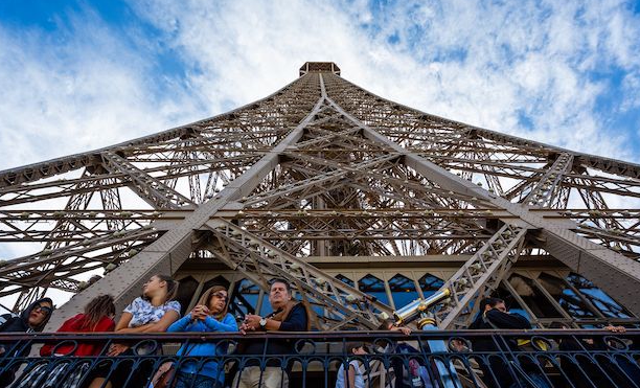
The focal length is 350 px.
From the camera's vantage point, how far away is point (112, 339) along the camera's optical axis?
8.56 ft

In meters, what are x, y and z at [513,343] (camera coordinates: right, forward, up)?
(1.67, 3.00, -1.28)

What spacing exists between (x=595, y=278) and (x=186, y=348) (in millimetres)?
4945

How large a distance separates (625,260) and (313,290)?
3998 millimetres

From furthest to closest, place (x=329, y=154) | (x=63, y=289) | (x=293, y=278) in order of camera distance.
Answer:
(x=329, y=154), (x=63, y=289), (x=293, y=278)

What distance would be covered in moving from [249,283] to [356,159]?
10256mm

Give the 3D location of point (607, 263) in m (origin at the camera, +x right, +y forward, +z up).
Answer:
(3.59, 4.37, -0.86)

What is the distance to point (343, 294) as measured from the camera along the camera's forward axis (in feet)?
13.4

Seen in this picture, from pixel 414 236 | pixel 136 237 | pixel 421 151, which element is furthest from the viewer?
pixel 421 151

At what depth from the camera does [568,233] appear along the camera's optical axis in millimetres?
5257

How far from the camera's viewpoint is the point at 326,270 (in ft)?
21.0

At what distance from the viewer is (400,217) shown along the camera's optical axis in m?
6.05

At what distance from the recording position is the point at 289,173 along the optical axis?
588 inches

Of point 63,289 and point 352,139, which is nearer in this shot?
point 63,289

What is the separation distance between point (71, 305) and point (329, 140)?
34.3 feet

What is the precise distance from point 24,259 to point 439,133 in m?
14.7

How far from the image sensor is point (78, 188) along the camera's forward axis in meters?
7.94

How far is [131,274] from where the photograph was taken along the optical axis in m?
4.03

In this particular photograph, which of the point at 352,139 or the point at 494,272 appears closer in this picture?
the point at 494,272

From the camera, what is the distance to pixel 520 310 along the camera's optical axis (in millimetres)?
5714

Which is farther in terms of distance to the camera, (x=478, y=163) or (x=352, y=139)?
(x=352, y=139)

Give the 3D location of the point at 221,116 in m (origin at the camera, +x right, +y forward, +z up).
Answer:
(-4.85, 17.51, 3.81)

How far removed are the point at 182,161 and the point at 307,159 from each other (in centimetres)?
359
